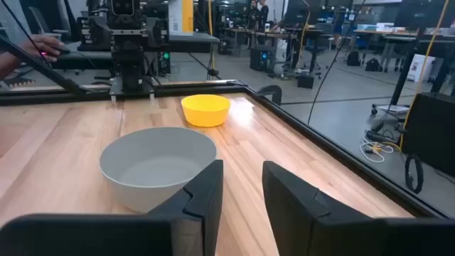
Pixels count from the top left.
To push the grey outer bowl at [151, 162] out of the shot without it ever being centred, should the camera turn left or right?
right
Would rotating the camera to the left push the grey outer bowl at [151, 162] further from the centre of view?
no
